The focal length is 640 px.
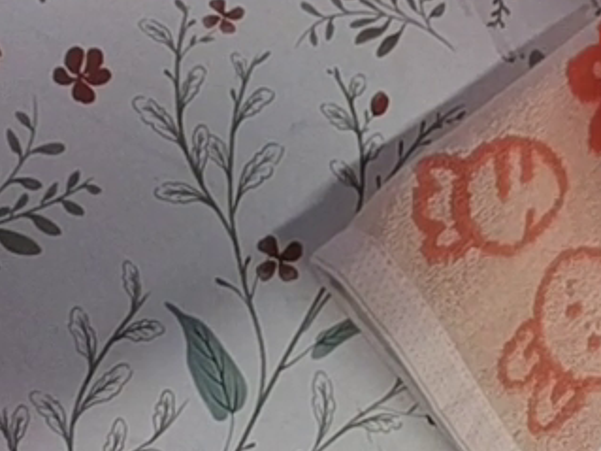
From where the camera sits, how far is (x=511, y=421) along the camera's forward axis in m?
0.182

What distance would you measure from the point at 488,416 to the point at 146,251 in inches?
4.33

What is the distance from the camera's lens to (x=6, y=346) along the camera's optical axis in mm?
165

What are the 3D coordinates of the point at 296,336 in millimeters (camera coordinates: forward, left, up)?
(183, 1, -32)

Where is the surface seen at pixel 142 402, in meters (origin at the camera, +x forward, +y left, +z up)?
(0.171, 0.045, -0.048)

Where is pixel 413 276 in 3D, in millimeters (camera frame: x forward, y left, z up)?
(170, -30, -14)

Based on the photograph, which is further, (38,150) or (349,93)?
(349,93)

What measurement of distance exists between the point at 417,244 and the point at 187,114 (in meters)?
0.076

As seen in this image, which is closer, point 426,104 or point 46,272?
point 46,272

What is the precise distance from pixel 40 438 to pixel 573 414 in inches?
6.45

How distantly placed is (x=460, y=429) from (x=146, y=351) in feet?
0.303

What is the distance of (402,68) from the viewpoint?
20.1cm

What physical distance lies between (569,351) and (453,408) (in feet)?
0.158

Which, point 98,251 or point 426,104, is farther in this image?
point 426,104

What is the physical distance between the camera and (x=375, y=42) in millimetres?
200

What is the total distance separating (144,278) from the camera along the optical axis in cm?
17.6

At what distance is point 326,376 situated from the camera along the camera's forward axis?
0.600 ft

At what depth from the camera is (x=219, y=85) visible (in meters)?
0.187

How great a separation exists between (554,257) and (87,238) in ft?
0.472

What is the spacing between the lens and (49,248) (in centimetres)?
17.1

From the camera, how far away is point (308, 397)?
18.1 centimetres
